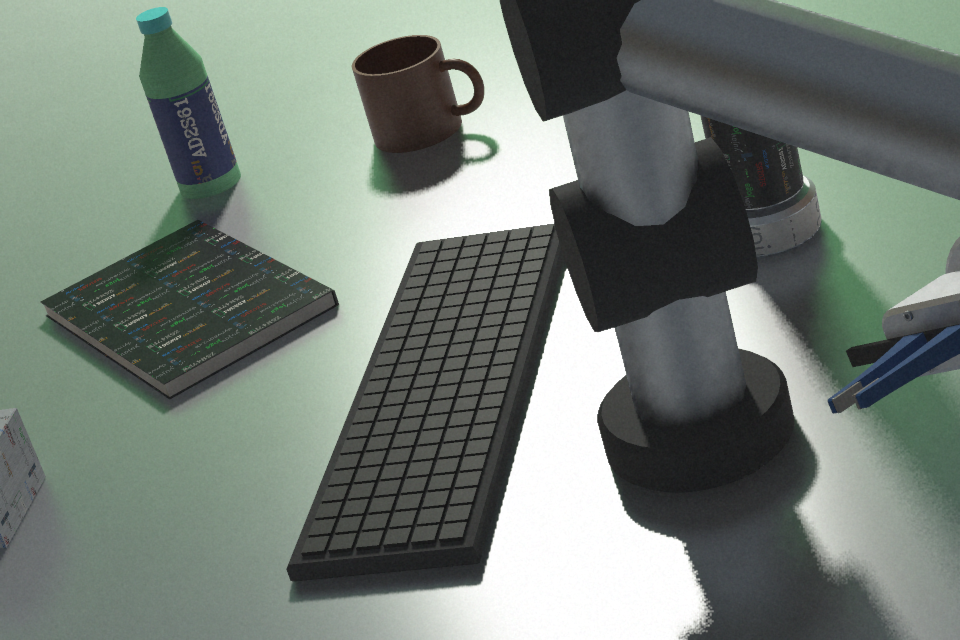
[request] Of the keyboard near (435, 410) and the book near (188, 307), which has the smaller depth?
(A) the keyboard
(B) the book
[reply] A
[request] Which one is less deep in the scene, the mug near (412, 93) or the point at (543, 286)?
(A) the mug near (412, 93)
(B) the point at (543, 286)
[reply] B
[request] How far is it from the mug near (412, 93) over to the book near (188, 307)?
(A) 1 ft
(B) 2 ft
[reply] A
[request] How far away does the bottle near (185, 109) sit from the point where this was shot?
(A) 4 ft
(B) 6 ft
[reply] B
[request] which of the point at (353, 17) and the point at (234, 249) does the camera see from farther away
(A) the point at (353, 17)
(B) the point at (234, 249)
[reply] A
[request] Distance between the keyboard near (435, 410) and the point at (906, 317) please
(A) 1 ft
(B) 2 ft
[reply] B
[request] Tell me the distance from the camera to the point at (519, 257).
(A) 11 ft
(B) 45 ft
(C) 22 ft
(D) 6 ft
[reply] D
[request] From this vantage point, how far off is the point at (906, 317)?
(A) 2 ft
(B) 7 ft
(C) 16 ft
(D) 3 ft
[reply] D
